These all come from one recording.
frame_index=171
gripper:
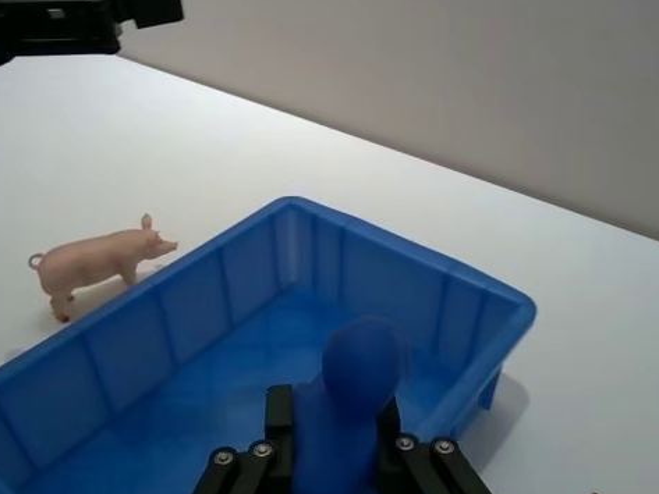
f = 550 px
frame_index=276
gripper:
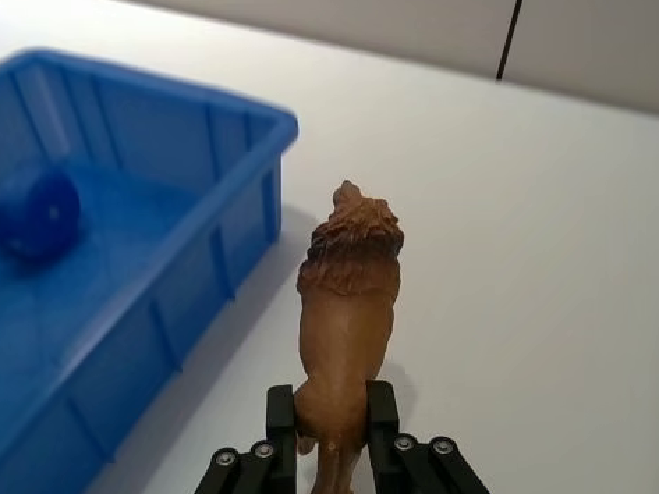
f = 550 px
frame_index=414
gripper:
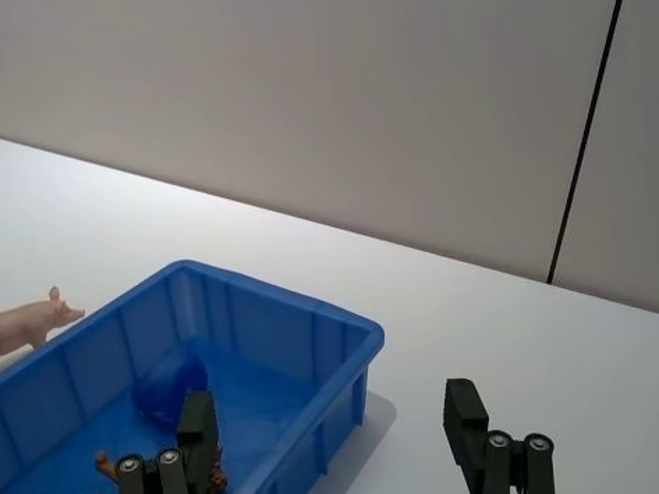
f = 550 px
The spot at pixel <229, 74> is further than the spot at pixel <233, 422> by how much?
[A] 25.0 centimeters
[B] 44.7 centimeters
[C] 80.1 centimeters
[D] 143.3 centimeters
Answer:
A
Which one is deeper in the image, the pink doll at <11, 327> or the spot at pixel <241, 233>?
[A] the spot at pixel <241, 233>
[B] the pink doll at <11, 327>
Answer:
A
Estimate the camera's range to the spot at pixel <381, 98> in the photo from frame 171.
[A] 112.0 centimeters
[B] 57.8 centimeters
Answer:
B
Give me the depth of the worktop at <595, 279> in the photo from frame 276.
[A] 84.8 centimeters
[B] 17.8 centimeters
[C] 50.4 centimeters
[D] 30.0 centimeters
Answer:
D
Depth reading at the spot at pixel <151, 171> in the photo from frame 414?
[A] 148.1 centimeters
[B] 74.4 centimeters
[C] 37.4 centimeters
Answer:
B
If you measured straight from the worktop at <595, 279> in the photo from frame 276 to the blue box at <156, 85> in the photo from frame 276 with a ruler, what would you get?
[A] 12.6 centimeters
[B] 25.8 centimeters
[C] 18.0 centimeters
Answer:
B
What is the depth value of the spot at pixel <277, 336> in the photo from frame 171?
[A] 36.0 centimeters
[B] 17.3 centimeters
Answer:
A
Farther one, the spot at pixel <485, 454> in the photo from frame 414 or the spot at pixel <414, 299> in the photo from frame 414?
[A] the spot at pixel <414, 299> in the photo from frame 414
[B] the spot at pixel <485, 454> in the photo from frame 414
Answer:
A
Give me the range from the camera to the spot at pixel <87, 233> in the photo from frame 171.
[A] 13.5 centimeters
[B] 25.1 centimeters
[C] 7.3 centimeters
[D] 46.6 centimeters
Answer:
D
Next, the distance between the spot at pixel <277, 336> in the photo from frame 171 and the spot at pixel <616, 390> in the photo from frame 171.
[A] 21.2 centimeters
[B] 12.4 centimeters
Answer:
A
